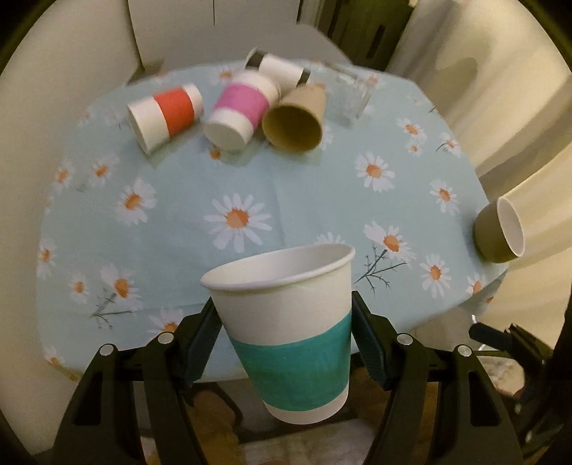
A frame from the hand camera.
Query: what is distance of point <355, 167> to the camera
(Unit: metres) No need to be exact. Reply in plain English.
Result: The image puts point <355, 167> at a depth of 0.27 m.
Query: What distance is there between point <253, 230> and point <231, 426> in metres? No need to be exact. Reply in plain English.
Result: The straight-line distance between point <253, 230> and point <231, 426> is 0.57 m.
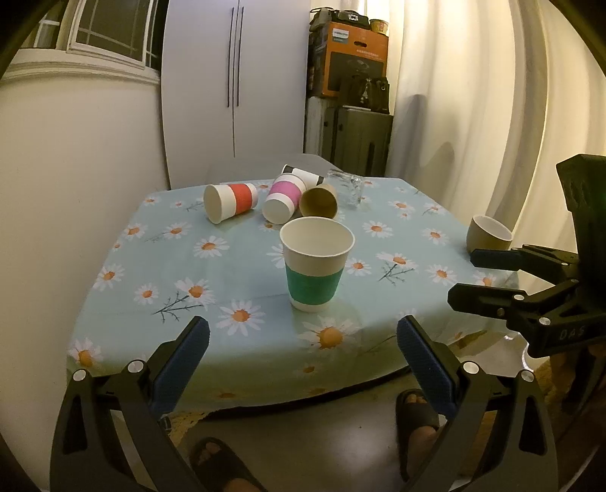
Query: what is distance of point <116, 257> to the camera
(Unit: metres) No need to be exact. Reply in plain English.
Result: The image puts point <116, 257> at a depth of 0.32 m.
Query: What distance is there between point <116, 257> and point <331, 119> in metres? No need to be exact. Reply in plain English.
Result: The straight-line distance between point <116, 257> and point <331, 119> is 1.29 m.
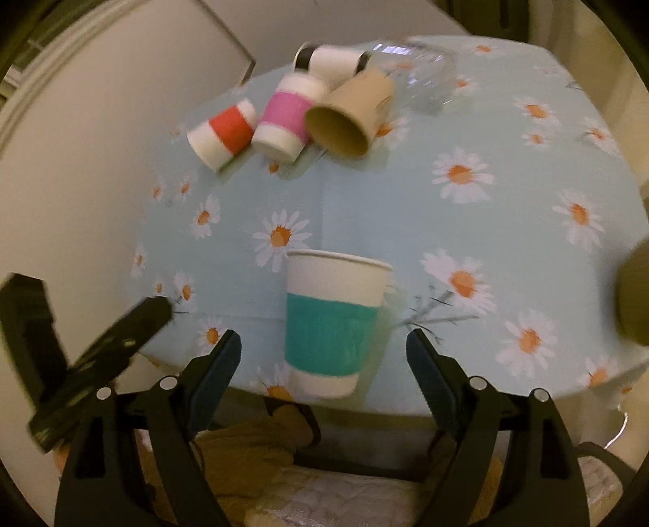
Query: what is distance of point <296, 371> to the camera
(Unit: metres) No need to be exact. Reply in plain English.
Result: The image puts point <296, 371> at a depth of 0.15 m.
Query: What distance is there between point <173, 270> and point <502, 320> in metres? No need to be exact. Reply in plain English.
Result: The straight-line distance between point <173, 270> and point <502, 320> is 0.38 m.
